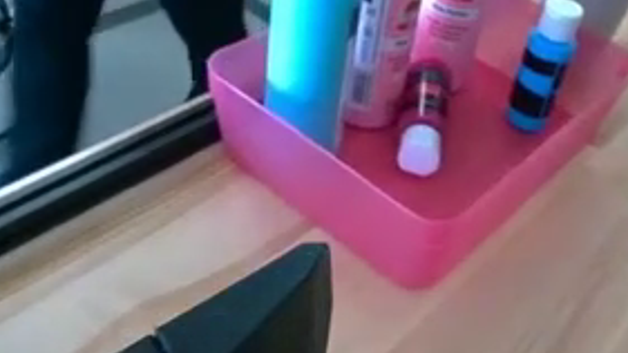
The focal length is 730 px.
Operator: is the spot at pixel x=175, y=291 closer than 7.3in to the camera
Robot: No.
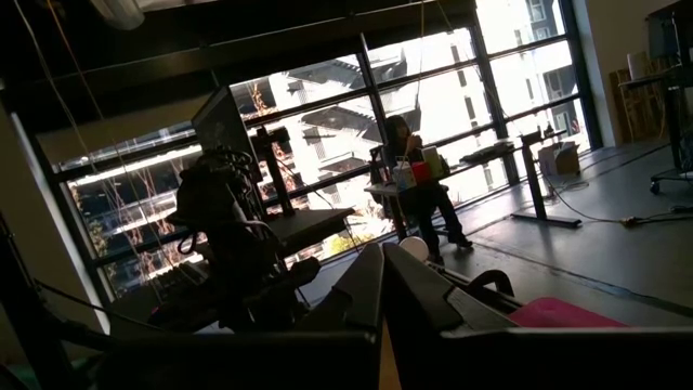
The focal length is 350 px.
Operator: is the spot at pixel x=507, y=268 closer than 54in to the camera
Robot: No.
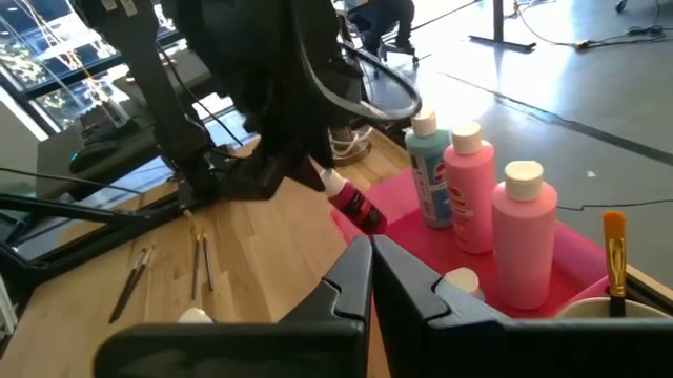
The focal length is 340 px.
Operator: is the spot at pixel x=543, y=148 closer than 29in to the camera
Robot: No.
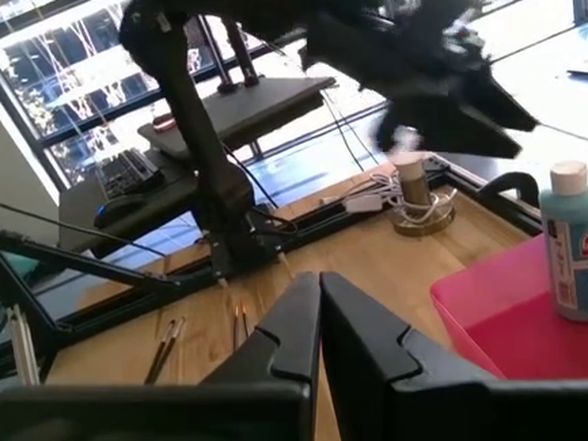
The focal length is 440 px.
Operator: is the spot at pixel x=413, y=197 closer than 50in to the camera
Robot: Yes.
